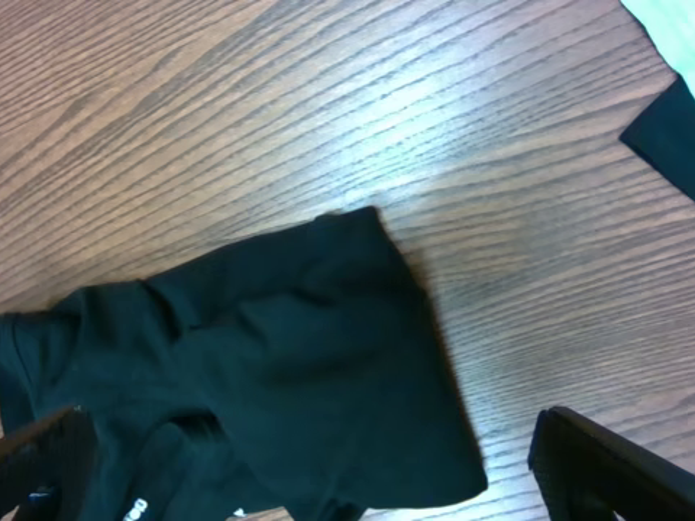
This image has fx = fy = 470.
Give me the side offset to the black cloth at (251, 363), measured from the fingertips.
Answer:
Left: 34 millimetres.
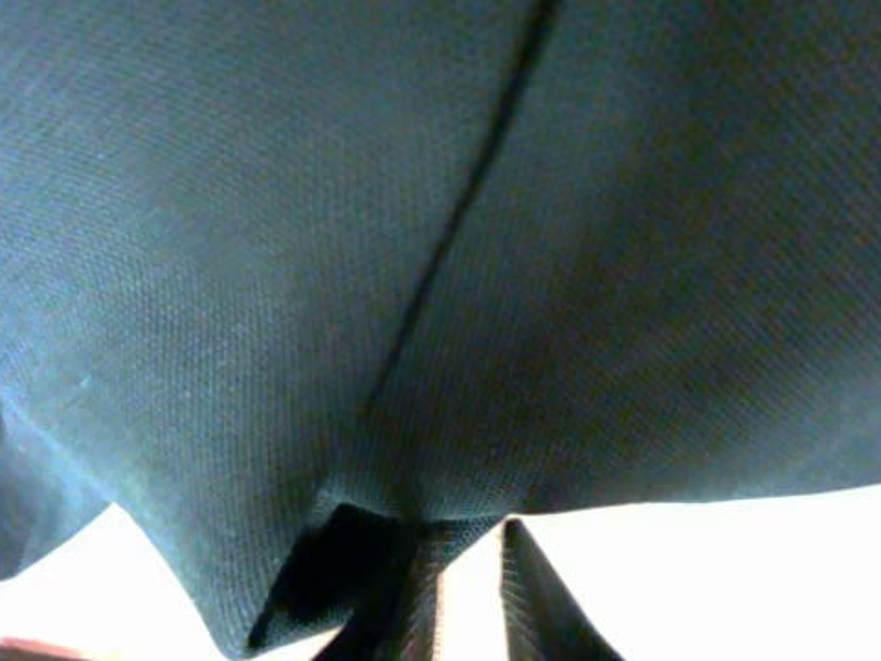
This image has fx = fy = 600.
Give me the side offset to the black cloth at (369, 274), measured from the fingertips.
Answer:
Left: 12 millimetres.
